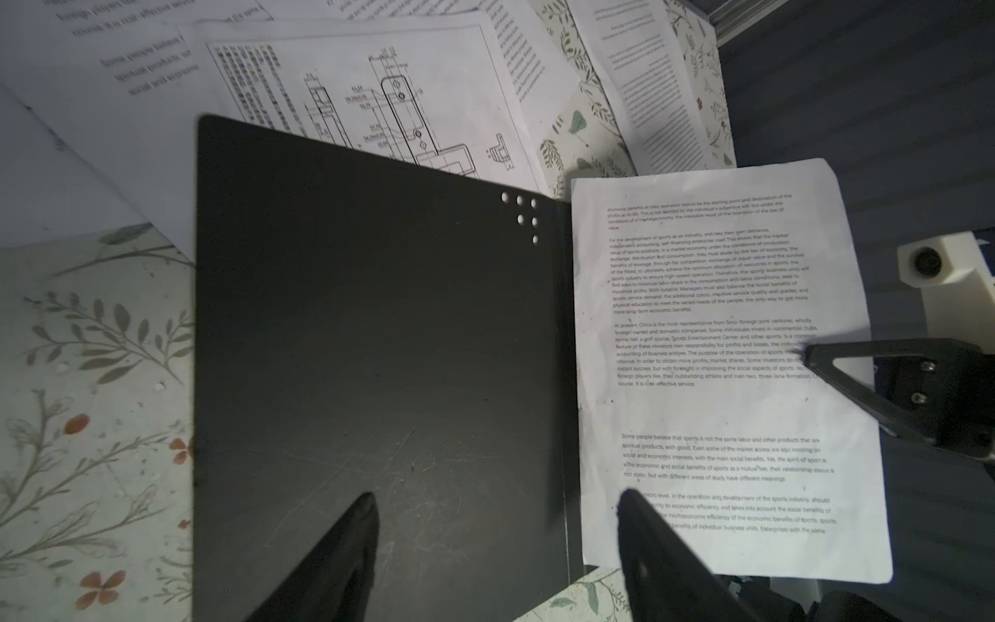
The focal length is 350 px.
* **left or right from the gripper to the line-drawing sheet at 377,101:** Left.
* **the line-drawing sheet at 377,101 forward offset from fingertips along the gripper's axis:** 8.0 inches.
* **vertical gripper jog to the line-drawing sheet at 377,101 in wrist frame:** Up 3.9 inches.
